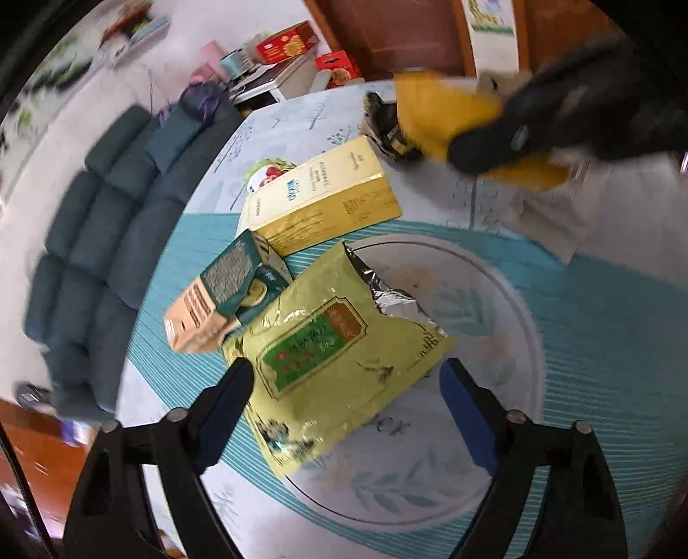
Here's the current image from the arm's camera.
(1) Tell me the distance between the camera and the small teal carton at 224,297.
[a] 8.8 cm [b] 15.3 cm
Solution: b
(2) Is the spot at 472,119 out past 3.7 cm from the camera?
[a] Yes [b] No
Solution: a
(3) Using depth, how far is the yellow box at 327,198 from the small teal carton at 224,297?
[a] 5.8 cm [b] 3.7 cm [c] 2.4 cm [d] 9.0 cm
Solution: d
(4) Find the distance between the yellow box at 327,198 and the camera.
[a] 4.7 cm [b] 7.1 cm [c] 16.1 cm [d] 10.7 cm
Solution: c
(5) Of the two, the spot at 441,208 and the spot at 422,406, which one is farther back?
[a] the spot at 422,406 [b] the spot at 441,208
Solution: b
